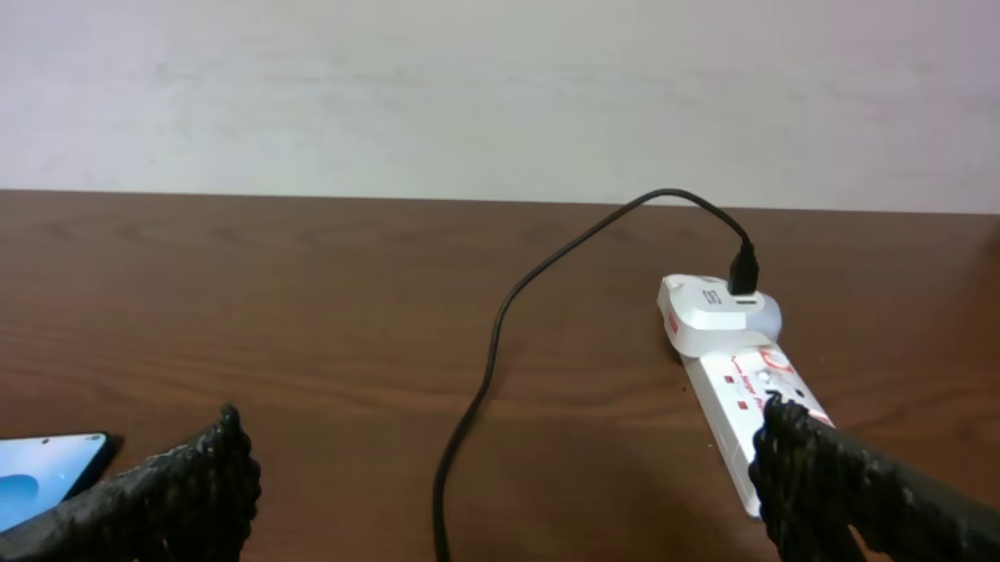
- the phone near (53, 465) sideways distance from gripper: Left by 0.248 metres.
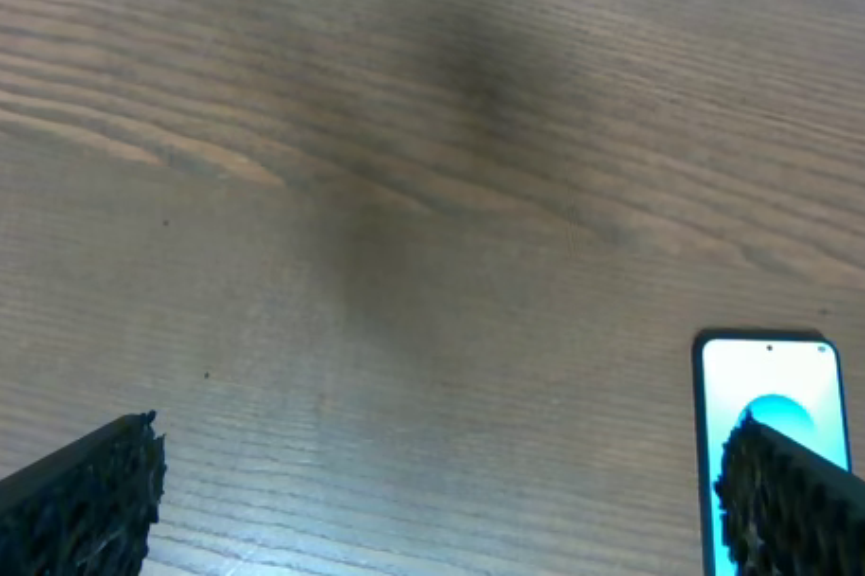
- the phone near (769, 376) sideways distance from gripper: Right by 0.160 metres.
